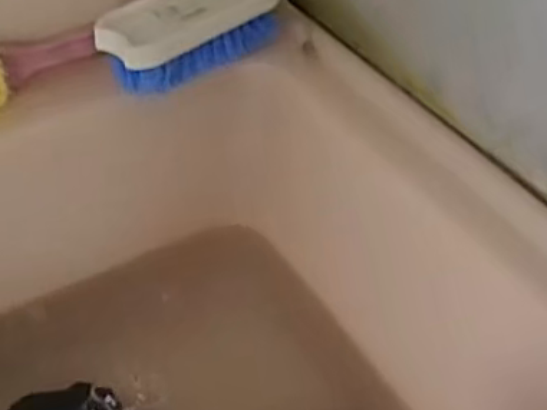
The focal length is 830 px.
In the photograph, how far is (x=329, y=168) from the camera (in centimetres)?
57.5

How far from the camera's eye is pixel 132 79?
1.810 ft

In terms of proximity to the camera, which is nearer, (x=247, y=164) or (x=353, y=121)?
(x=353, y=121)

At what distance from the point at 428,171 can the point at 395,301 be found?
0.303ft

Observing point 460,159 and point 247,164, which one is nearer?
point 460,159

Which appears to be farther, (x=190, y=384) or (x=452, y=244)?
(x=190, y=384)

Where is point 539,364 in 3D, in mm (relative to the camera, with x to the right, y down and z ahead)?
(144, 87, 469)

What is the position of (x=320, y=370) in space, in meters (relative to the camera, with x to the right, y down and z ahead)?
(0.034, 0.120, 0.605)

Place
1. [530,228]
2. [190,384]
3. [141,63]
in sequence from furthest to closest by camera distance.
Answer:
[190,384], [141,63], [530,228]

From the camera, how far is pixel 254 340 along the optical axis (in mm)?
609

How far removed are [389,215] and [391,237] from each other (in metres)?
0.015

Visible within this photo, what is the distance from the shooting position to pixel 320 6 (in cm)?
62.4

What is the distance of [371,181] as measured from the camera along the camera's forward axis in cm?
54.8

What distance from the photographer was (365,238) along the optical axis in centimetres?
56.6

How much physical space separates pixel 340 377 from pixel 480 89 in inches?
8.90

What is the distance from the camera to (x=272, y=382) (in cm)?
60.4

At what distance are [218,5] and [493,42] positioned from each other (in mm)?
197

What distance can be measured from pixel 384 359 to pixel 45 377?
23.7 cm

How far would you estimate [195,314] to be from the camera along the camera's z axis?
60.8 cm

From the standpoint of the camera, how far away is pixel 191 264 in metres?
0.616

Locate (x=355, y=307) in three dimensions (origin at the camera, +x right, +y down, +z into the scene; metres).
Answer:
(0.057, 0.072, 0.589)

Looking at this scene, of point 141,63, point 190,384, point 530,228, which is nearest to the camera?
point 530,228
